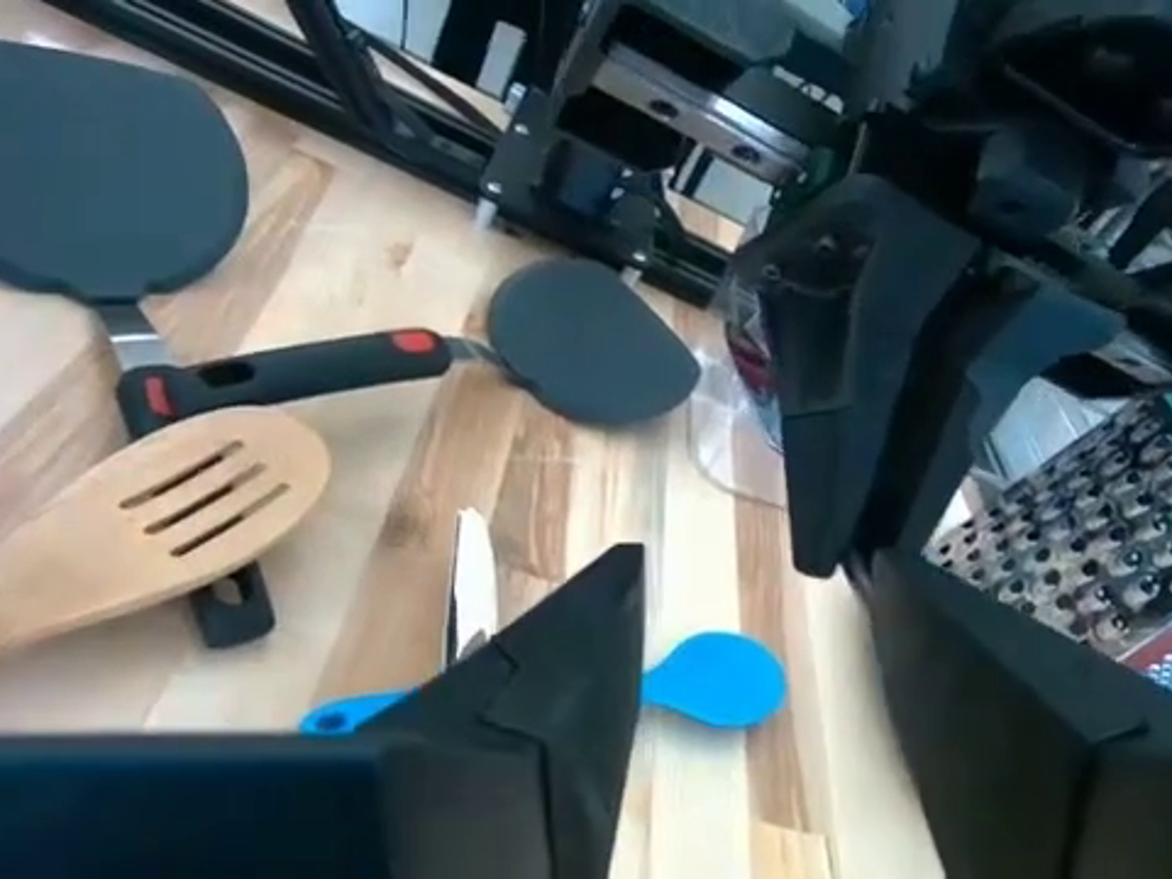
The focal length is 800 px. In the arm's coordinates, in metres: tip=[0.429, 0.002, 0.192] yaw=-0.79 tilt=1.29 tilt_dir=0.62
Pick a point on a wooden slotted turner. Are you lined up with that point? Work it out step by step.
Wooden slotted turner: at (189, 501)
Going straight down, the gripper lands: below the picture
Error right in the picture ~ -0.112 m
Error up in the picture ~ 0.125 m
Picture right, in the arm's axes = (cos(yaw), sin(yaw)) = (cos(-0.79), sin(-0.79)) = (0.704, -0.710)
Picture up, in the arm's axes = (-sin(yaw), cos(yaw)) = (0.710, 0.704)
Move = error right * picture right + error up * picture up = -0.112 * (0.704, -0.710) + 0.125 * (0.710, 0.704) = (0.010, 0.168) m
New position = tip + move = (0.429, 0.002) + (0.010, 0.168) = (0.439, 0.170) m
Distance to move = sqrt(0.010**2 + 0.168**2) = 0.168 m
Lined up (within 0.02 m)? 0.168 >= 0.02, so no
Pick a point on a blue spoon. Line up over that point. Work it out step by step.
Blue spoon: at (716, 682)
Going straight down, the gripper lands: below the picture
Error right in the picture ~ 0.103 m
Error up in the picture ~ 0.130 m
Picture right, in the arm's axes = (cos(yaw), sin(yaw)) = (cos(-0.79), sin(-0.79)) = (0.704, -0.710)
Picture up, in the arm's axes = (-sin(yaw), cos(yaw)) = (0.710, 0.704)
Move = error right * picture right + error up * picture up = 0.103 * (0.704, -0.710) + 0.130 * (0.710, 0.704) = (0.165, 0.018) m
New position = tip + move = (0.429, 0.002) + (0.165, 0.018) = (0.594, 0.020) m
Distance to move = sqrt(0.165**2 + 0.018**2) = 0.166 m
Lined up before moving (within 0.02 m)? 0.166 >= 0.02, so no
